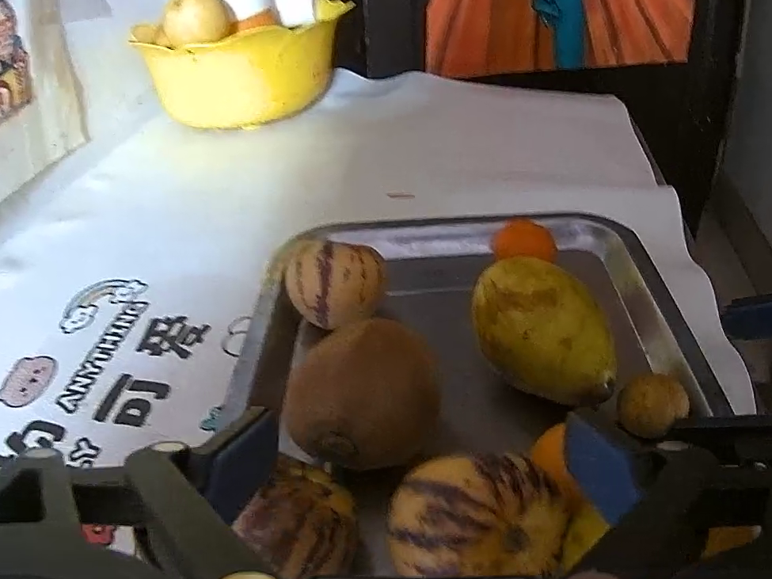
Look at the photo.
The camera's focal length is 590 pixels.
need width of the brown fruit seen at (364, 396)
Measure in mm. Just the number.
54
How much distance lies between the brown fruit seen at (364, 396) and the striped melon seen at (461, 514), point to point? Measure in mm. Just the number.
64
For the striped melon seen at (461, 514) and the tray seen at (435, 260), which is farther from the camera?
tray
